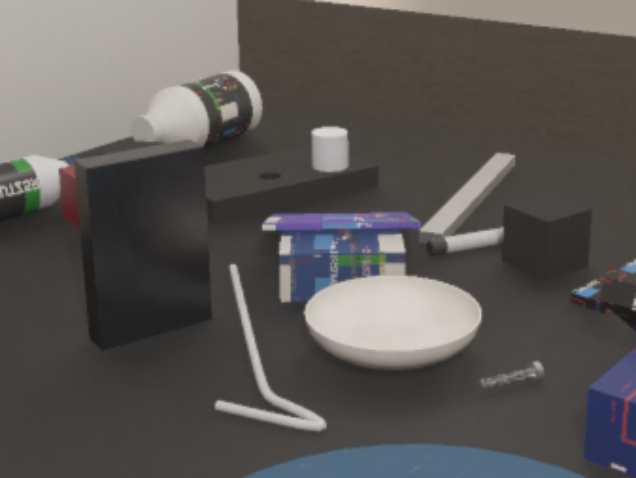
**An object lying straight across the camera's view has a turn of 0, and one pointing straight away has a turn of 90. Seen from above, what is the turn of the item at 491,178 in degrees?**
66 deg

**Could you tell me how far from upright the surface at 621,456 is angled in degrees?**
0 deg

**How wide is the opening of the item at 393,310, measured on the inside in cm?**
10.7 cm

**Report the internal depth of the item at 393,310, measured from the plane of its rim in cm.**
2.3 cm

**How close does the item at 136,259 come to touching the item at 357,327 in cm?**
7.4 cm

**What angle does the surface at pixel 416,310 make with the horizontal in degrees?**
34 deg

